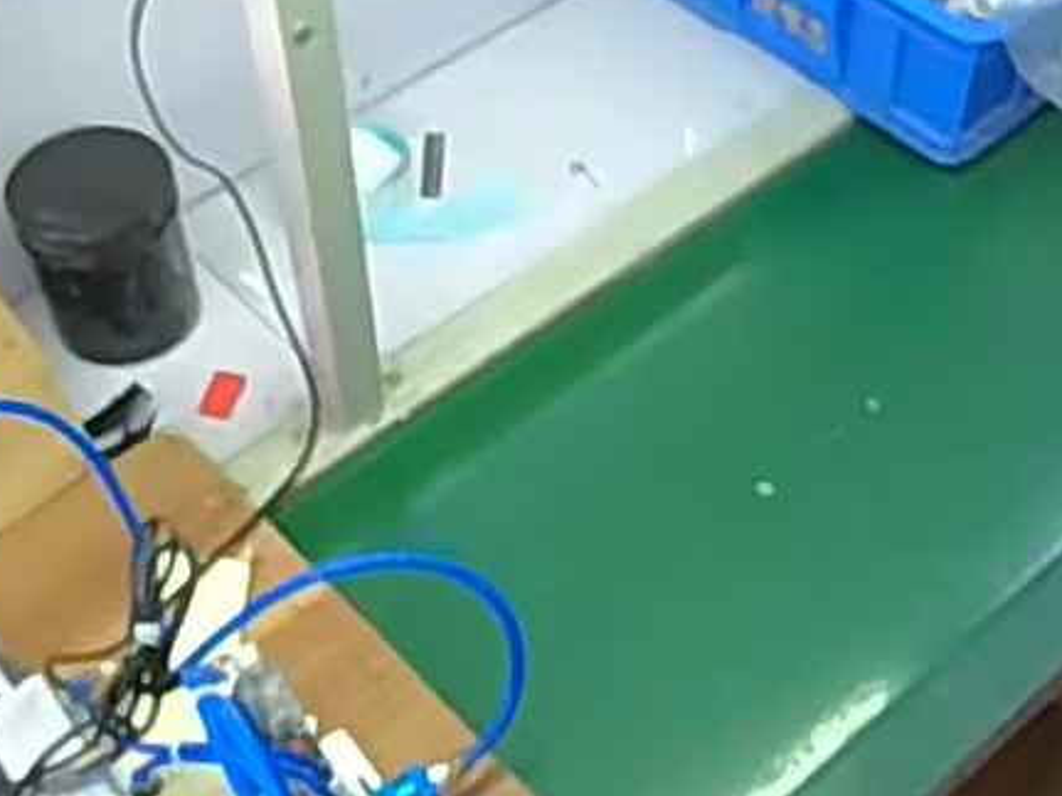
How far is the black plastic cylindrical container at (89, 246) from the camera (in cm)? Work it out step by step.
Edges: (65, 130), (159, 356)
Actual span ~ 18.2 cm
Span in the image = sqrt((159 - 65)**2 + (356 - 130)**2) = 245 px
Focal length ~ 1640 px
Depth = focal length * actual span / span in the image = 1640 * 18.2 / 245 = 121.8 cm
